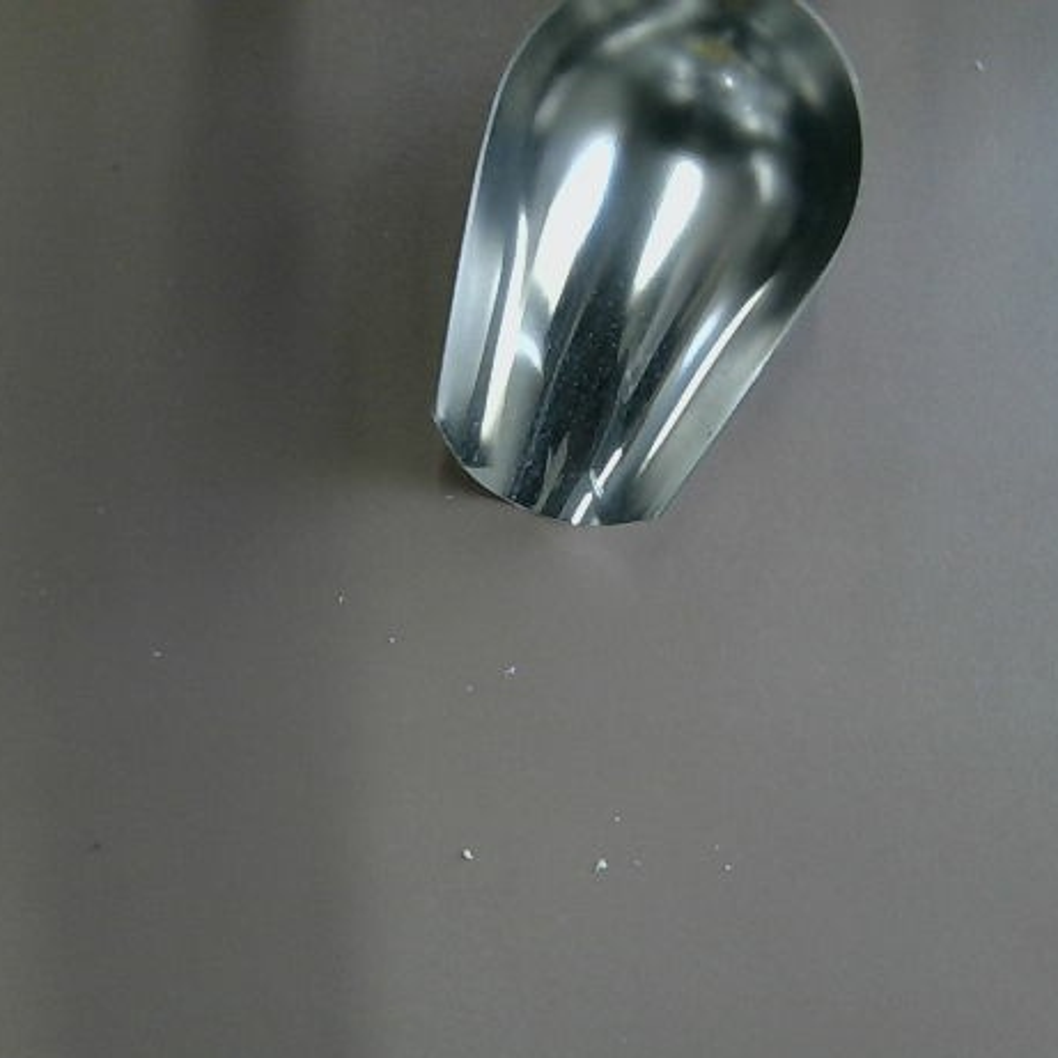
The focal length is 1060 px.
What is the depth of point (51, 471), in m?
0.30
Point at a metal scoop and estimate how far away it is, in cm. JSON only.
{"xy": [671, 161], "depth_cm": 28.6}
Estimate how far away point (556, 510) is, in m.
0.29
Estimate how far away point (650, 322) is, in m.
0.29
